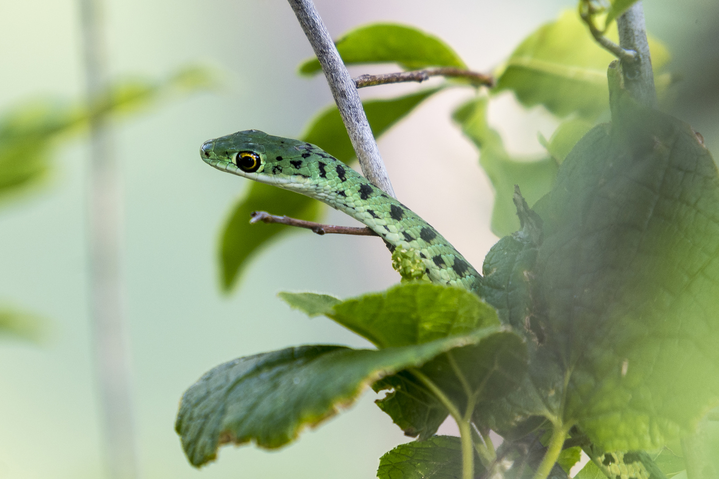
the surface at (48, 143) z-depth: 27.2 centimetres
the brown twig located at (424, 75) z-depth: 20.7 centimetres
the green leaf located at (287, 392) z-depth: 14.0 centimetres
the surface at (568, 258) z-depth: 15.1 centimetres
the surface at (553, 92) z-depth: 26.2 centimetres
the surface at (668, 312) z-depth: 14.3 centimetres
